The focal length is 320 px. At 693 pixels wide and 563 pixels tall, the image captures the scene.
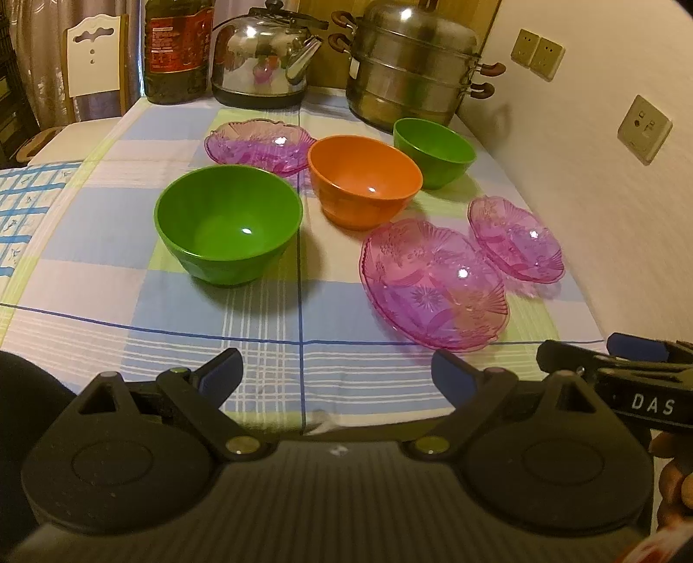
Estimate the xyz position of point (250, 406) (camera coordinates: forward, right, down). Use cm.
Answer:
(26.1, -7.7, 11.8)

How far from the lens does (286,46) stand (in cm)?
53.7

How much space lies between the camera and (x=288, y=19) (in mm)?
531

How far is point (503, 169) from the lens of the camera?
0.67 metres

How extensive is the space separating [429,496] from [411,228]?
0.38 metres

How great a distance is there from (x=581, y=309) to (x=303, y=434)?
0.47m

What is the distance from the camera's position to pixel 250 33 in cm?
51.1

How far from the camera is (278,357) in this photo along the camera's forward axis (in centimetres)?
29.8

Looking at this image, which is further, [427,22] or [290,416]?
[427,22]

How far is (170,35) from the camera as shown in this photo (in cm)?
45.5

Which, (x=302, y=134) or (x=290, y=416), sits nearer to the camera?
(x=290, y=416)

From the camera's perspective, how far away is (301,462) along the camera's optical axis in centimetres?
5.4

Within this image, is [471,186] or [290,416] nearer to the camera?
[290,416]

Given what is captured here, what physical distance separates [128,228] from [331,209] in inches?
10.60

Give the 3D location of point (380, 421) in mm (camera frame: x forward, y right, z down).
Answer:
(273, 39, 136)

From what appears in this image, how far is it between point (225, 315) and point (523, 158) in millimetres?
677

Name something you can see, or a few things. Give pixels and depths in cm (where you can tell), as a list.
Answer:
- orange bowl [364, 180]: 46.4 cm
- wall [595, 195]: 41.8 cm
- white chair [93, 61]

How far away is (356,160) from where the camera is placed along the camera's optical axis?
45.5 cm
